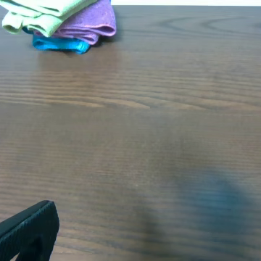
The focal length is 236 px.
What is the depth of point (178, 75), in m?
0.363
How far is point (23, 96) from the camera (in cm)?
33.5
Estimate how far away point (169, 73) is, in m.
0.368
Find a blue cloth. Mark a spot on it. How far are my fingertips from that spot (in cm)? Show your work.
Where the fingertips would meet: at (160, 214), depth ≈ 9.5 cm
Blue cloth: at (61, 44), depth ≈ 39.8 cm
Forward = object depth − fingertip depth = 39.8 − 9.5 = 30.3 cm
Right of the fingertips ≈ -17.3 cm
Down from the fingertips ≈ -18.2 cm
Total distance = √(forward² + right² + down²) = √(30.3² + (-17.3)² + (-18.2)²) = 39.4 cm
